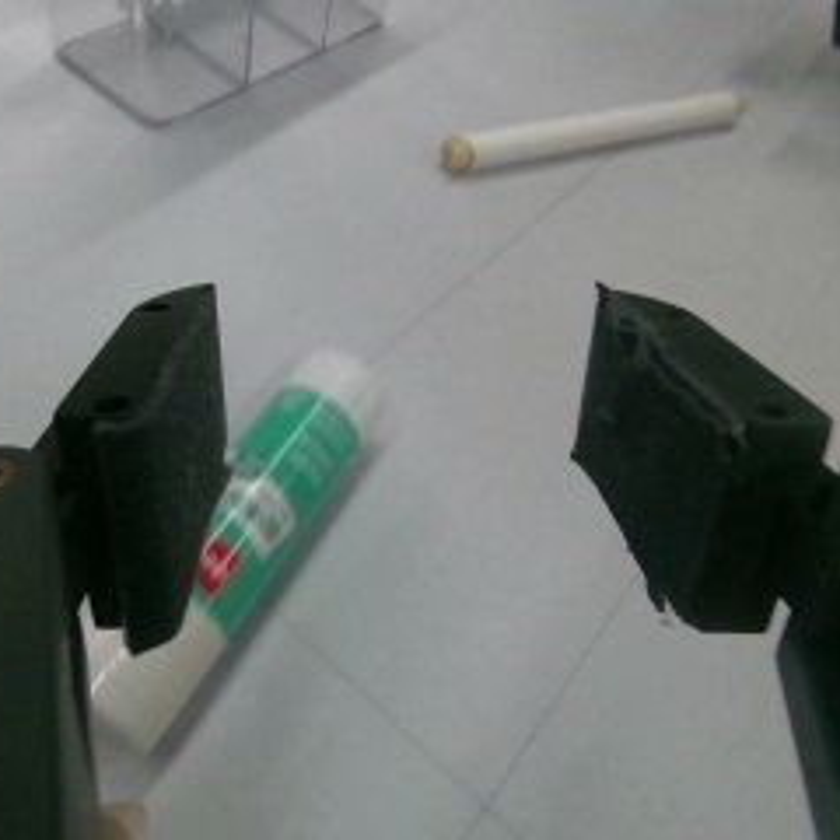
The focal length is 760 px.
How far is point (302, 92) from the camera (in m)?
0.284
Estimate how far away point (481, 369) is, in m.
0.223
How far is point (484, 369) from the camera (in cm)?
22.4
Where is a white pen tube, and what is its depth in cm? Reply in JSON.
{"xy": [530, 141], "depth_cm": 27.6}
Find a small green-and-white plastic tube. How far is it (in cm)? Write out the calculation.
Location: (295, 456)
Edge pixels: (107, 716), (360, 363)
Span in pixels = √((360 − 107)² + (716 − 363)²) = 434 px
Real span ≈ 9.4 cm
Depth = focal length × real span / span in pixels = 760 × 9.4 / 434 = 16.5 cm
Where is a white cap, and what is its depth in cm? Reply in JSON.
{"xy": [330, 372], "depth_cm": 18.2}
